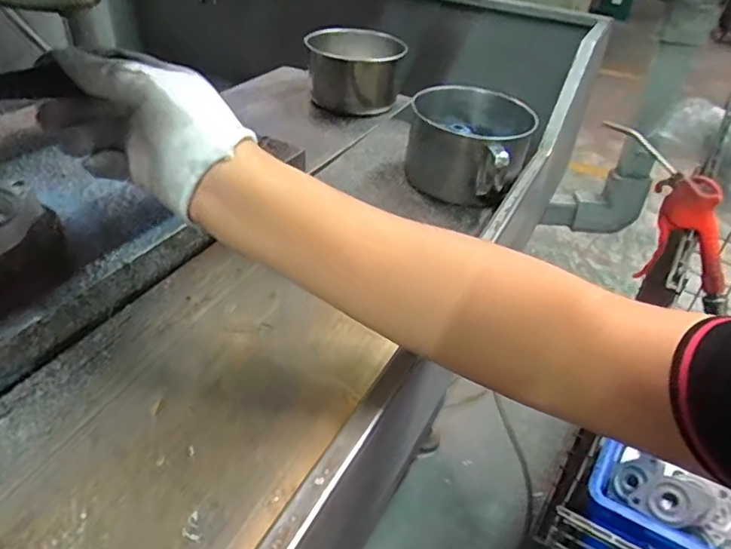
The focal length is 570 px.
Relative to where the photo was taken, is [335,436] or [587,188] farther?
[587,188]

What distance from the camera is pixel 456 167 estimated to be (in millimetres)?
604

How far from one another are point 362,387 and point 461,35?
2.648 ft

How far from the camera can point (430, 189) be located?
2.069 feet

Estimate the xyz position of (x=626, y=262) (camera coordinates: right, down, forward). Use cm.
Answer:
(101.0, -4.5, 219.1)

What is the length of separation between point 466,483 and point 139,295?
1.055 metres

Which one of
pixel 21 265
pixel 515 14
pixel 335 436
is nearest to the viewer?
pixel 335 436

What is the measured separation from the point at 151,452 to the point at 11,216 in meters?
0.204

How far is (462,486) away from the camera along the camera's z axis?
1299mm

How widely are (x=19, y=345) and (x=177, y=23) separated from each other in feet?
2.806

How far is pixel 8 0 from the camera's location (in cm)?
19.9

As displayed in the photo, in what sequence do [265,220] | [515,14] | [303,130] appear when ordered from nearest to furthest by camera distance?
[265,220] → [303,130] → [515,14]

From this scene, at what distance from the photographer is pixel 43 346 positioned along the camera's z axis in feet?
1.231

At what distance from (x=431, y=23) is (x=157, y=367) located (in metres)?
0.845

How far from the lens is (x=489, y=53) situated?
1.009 metres

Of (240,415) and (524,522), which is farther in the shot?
(524,522)

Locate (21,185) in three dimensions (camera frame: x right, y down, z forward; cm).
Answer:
(-25.2, -6.5, 41.5)

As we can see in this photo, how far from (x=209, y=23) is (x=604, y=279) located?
1.789 m

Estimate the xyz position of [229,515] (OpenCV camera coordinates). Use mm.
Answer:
(-74, 131, 308)

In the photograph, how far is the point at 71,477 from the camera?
0.317 metres

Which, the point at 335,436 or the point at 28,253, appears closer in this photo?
the point at 335,436

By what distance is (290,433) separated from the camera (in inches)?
13.97

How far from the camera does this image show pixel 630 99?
1123 mm
